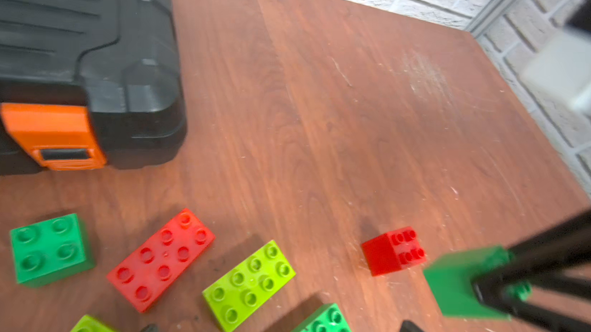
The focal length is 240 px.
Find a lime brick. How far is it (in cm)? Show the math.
Location: (252, 282)
Edges: (214, 314), (286, 259)
Span in the image = √((286 − 214)² + (314 − 259)²) = 91 px
Physical span ≈ 6.3 cm
Distance = focal length × physical span ÷ span in the image = 240 × 6.3 ÷ 91 = 16.6 cm
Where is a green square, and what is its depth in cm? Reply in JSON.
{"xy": [51, 250], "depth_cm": 14.7}
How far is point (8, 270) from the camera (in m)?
0.151
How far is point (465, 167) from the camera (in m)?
0.360
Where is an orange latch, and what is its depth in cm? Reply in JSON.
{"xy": [51, 130], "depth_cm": 13.6}
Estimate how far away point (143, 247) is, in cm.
16.1
